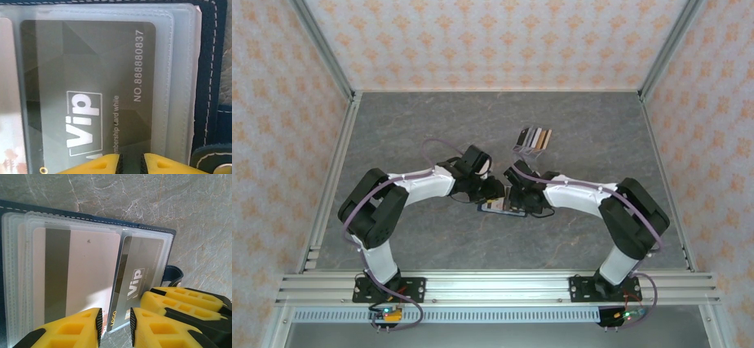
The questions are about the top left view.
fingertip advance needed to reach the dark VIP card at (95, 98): 0.9 centimetres
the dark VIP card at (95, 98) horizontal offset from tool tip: 1.5 centimetres to the left
